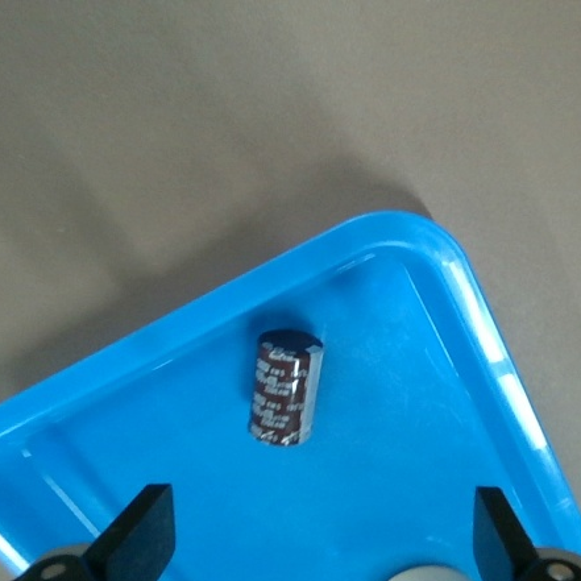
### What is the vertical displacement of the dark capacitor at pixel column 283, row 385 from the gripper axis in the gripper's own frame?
0.030 metres up

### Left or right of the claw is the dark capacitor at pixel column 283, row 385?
Left

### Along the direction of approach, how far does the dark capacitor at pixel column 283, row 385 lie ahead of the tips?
Around 0.057 metres

